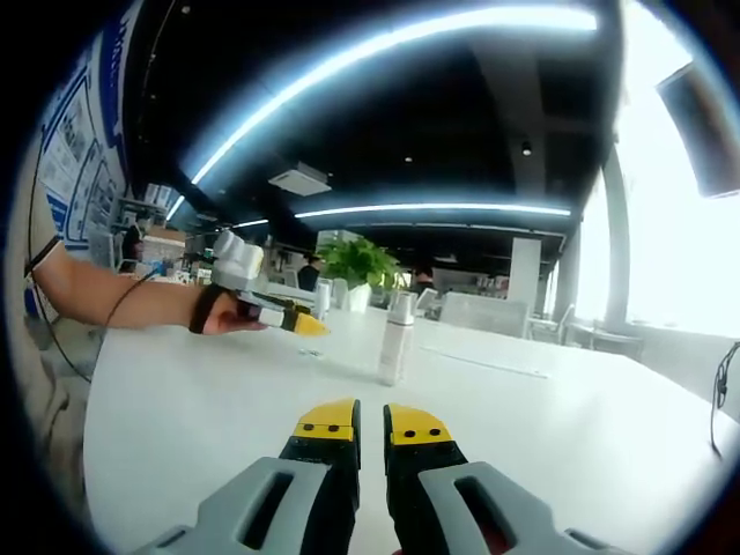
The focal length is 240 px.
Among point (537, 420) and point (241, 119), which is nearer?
point (537, 420)

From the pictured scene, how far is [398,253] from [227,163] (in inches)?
167.99

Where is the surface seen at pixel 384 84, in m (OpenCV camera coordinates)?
(0.040, -1.967, 1.811)

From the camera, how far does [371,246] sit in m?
0.980

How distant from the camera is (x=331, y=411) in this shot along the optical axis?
0.297ft

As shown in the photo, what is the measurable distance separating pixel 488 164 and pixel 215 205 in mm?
5909

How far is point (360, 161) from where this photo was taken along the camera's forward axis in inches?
129.48

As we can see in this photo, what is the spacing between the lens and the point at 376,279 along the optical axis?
98.1 cm

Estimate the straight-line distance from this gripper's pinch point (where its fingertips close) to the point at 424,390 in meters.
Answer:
0.187

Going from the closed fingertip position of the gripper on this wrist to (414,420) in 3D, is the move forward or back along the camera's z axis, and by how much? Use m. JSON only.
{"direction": "back", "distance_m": 0.042}

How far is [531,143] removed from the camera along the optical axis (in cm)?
206.4

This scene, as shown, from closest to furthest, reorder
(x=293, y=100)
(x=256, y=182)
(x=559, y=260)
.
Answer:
(x=293, y=100) → (x=256, y=182) → (x=559, y=260)

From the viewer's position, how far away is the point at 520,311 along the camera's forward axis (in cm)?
104.1

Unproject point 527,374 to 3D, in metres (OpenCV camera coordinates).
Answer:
(0.288, 0.173, 0.396)

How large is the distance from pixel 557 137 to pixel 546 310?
4.235 meters

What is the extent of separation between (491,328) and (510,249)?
5074 mm

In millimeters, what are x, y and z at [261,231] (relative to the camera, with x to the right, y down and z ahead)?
(-2818, -1281, 5270)

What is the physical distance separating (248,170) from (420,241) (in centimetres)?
411.0

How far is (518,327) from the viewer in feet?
3.345

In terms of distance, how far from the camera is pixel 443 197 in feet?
12.828

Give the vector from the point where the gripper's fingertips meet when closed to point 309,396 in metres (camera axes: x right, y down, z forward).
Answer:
(-0.084, 0.057, 0.097)

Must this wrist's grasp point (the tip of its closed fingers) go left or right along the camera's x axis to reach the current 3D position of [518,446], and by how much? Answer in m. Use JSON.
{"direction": "right", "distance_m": 0.111}

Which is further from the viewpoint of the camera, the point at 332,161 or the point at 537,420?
the point at 332,161

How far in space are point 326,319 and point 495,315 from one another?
0.825 m

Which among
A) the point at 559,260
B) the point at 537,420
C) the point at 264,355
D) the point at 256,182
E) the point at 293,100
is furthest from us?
the point at 559,260

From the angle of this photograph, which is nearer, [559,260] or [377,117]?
[377,117]

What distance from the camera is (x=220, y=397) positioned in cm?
16.9
